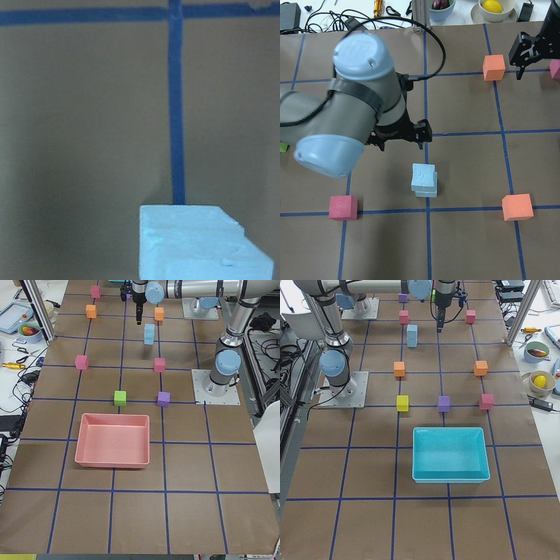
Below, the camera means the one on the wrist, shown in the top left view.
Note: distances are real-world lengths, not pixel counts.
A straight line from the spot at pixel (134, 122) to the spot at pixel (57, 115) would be 5.7 cm long.
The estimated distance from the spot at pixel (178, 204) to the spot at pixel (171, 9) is 14.4 cm.
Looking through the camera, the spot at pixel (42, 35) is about 32.1 cm away.
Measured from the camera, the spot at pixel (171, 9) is 33.1 cm away.
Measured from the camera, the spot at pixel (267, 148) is 35.5 cm away.
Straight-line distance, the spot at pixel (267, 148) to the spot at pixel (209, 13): 11.0 cm.
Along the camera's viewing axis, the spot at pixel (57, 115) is 33.0 cm out.
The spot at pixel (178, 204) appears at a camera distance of 35.2 cm.
